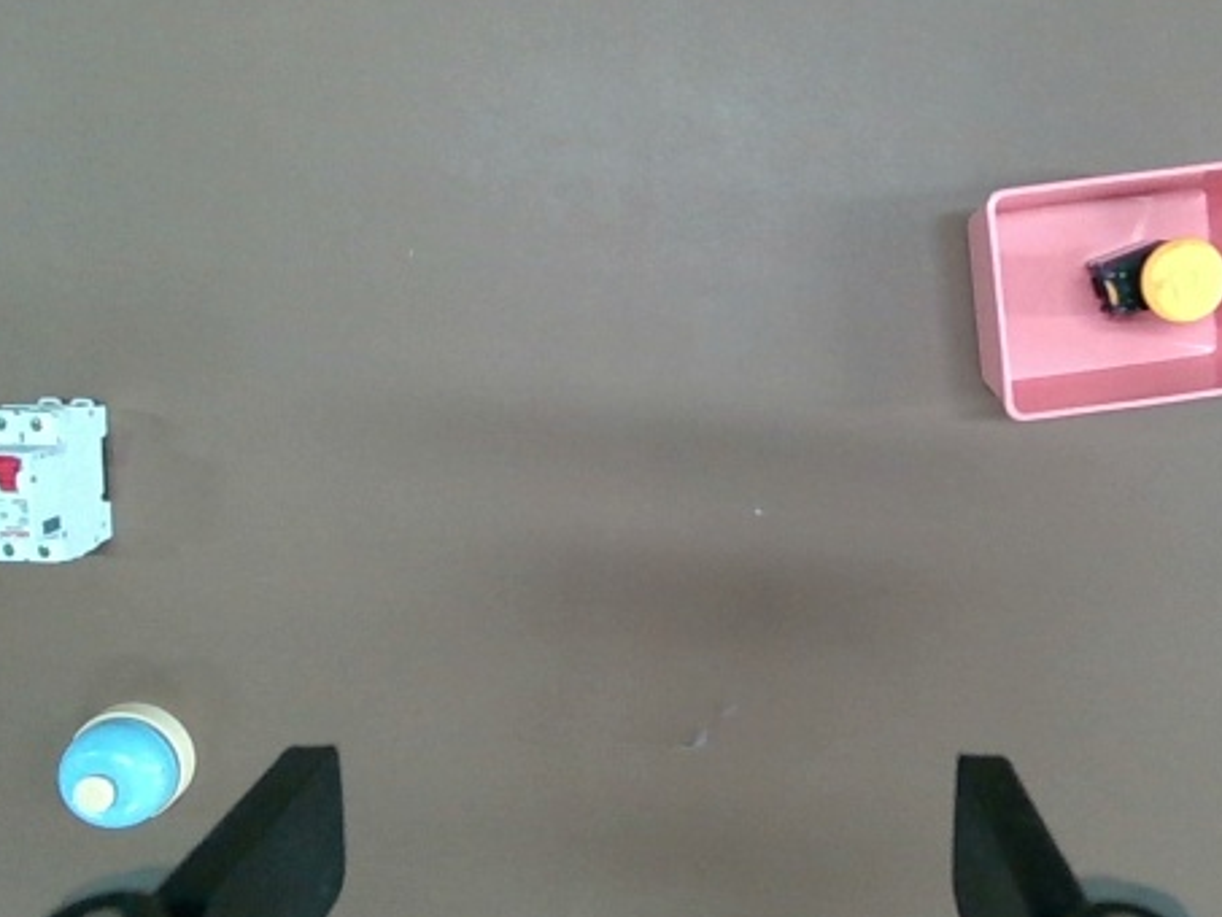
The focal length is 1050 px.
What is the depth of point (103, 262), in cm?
54.5
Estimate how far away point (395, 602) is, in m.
0.57
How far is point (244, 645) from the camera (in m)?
0.57
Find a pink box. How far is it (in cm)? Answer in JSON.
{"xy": [1058, 357], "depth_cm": 56.0}
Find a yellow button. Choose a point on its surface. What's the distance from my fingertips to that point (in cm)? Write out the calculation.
Where the fingertips would meet: at (658, 780), depth ≈ 16.4 cm
Yellow button: at (1185, 276), depth ≈ 47.5 cm
Forward = object depth - fingertip depth = 47.5 - 16.4 = 31.1 cm
Right of the fingertips ≈ 22.0 cm
Down from the fingertips ≈ -11.7 cm
Total distance = √(forward² + right² + down²) = √(31.1² + 22.0² + (-11.7)²) = 39.9 cm
